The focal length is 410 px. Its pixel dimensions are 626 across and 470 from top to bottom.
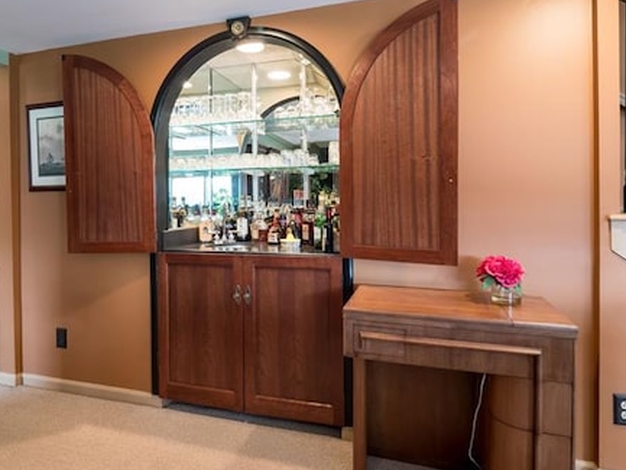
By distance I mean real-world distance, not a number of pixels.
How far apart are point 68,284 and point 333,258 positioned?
72.5 inches

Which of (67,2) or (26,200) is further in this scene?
(26,200)

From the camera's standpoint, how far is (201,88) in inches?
128

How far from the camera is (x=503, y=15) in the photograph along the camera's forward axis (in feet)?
6.49

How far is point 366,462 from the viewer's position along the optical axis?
2.03 metres

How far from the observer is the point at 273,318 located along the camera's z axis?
7.59ft

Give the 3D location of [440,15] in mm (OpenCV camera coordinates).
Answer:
(572, -1002, 1874)

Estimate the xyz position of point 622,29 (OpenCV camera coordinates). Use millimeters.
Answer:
(1639, -1101, 2277)

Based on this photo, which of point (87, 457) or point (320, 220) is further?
point (320, 220)

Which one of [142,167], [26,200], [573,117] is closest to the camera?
[573,117]

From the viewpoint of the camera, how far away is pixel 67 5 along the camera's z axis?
2.05 meters

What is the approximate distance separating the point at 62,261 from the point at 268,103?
1.81m

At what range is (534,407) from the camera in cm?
156

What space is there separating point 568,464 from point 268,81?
273cm

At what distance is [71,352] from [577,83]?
129 inches

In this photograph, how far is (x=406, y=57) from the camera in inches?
76.5

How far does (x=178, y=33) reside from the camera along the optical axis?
7.86ft

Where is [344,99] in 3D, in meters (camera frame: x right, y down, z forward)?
(0.15, -0.68, 2.05)

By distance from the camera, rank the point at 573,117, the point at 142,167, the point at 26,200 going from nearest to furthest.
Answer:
the point at 573,117, the point at 142,167, the point at 26,200

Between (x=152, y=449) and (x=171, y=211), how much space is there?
1.38 meters

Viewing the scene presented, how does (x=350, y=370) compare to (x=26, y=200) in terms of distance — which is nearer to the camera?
(x=350, y=370)

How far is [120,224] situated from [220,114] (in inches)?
36.0

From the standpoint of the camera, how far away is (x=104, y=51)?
253 cm
